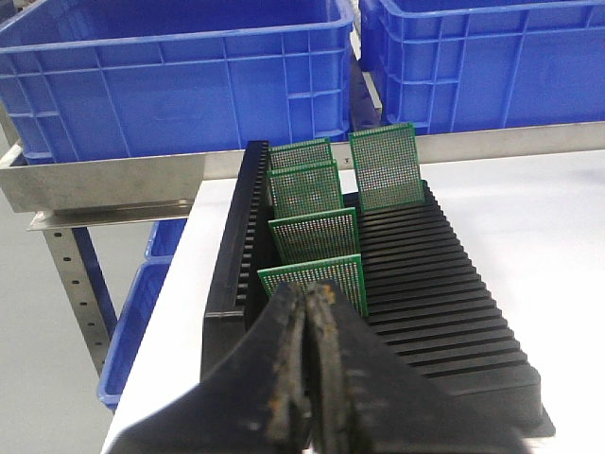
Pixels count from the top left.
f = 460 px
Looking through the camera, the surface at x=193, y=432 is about 2.1in away.
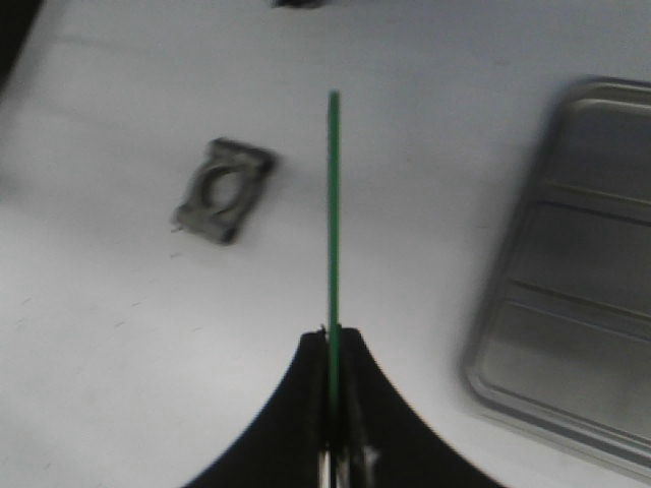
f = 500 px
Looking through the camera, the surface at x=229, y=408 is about 10.3in away.
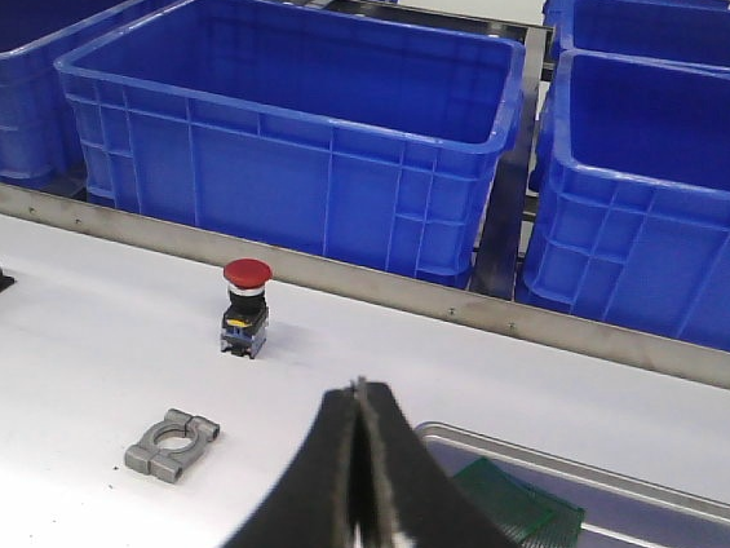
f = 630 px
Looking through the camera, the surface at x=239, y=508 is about 15.7in away.
